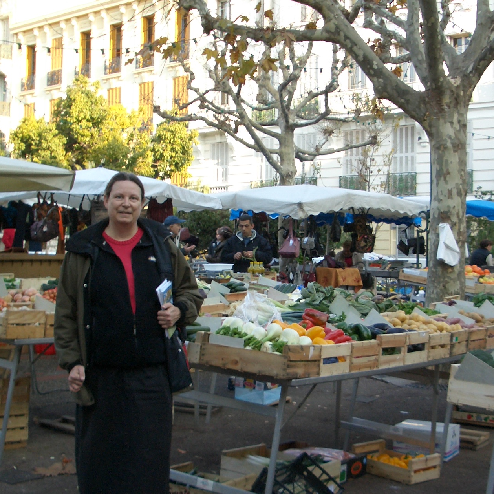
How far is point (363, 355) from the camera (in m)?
4.543
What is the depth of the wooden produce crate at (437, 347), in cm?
526.2
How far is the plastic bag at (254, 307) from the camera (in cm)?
511.7
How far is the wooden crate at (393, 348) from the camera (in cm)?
477.3
